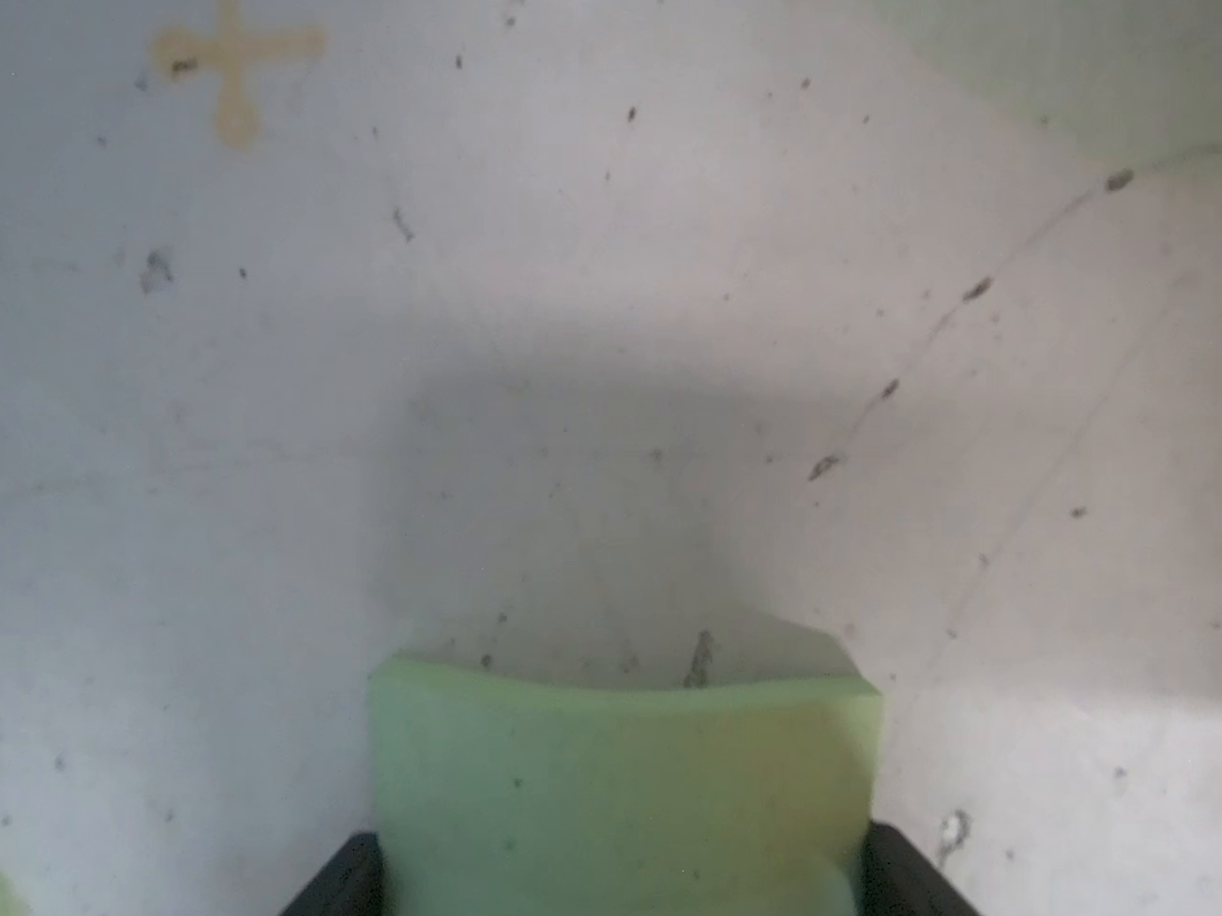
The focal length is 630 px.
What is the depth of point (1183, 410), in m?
0.088
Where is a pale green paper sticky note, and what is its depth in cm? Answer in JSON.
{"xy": [566, 892], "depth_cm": 7.5}
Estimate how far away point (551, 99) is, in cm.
8.6
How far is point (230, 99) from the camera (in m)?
0.087
